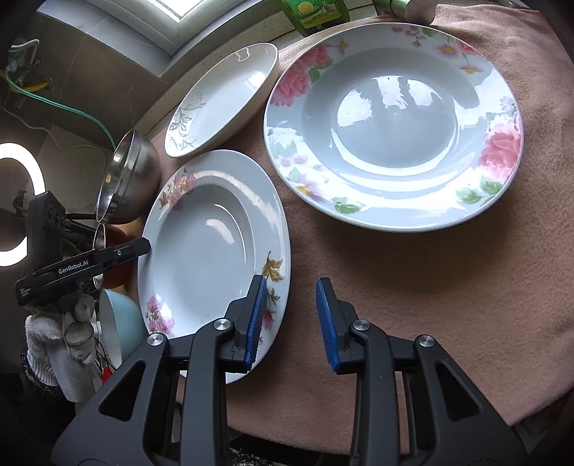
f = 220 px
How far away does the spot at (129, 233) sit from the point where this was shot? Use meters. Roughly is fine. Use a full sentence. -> The camera is separated from the spot at (129, 233) by 0.30 meters.
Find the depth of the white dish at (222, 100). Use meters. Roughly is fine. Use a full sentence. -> Relative to the camera, the white dish at (222, 100) sits at a depth of 0.25 meters.
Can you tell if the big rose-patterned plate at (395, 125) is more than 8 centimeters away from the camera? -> Yes
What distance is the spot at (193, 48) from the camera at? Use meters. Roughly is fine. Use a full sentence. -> In camera coordinates, the spot at (193, 48) has a depth of 0.30 meters.
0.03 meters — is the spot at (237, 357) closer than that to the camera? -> No
